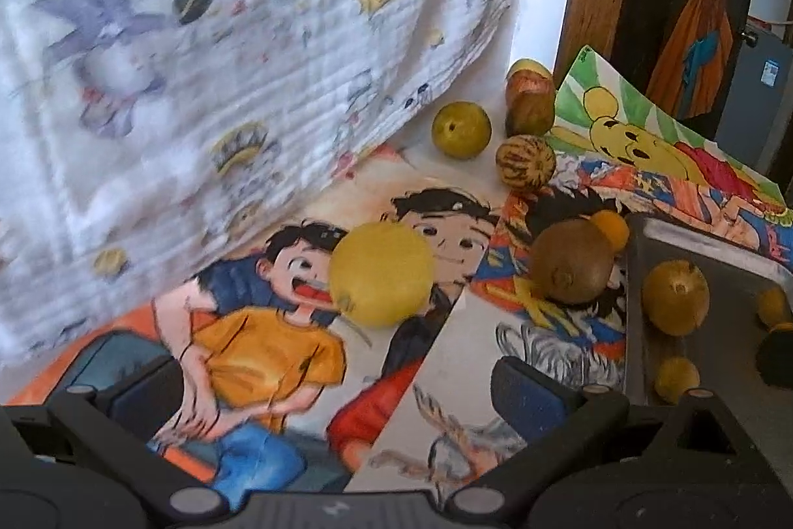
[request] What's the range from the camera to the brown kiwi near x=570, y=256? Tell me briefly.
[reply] Close to 27.4 cm.
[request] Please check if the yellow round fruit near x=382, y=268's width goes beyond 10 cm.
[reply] No.
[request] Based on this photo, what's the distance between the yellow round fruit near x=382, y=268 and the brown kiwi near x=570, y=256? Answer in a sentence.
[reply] My estimate is 12.2 cm.
